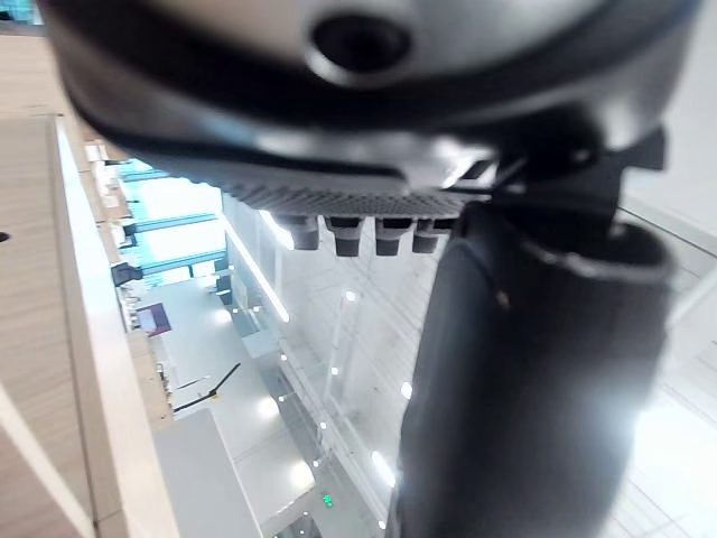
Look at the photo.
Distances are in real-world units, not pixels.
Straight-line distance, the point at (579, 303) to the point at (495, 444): 0.9 in.
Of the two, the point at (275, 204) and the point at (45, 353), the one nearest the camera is the point at (275, 204).
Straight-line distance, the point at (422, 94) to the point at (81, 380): 17.2 in.
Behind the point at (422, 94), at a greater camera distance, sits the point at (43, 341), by 12.4 in.
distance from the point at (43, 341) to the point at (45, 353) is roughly 0.8 in
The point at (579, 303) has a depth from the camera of 1.7 in.
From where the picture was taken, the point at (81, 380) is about 13.2 in away.
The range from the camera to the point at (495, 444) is 1.9 in.
